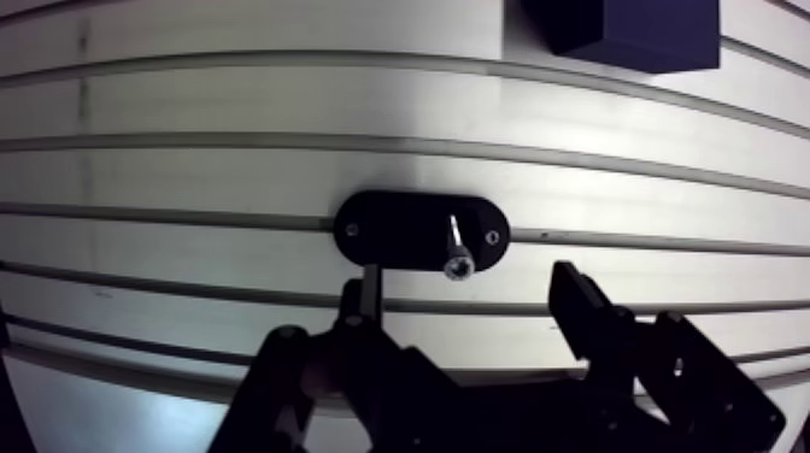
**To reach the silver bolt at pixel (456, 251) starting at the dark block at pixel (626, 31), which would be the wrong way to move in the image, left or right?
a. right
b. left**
a

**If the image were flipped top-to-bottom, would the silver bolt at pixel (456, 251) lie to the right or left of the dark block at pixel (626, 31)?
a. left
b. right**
a

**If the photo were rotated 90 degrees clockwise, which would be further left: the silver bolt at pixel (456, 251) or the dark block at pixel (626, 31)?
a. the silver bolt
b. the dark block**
a

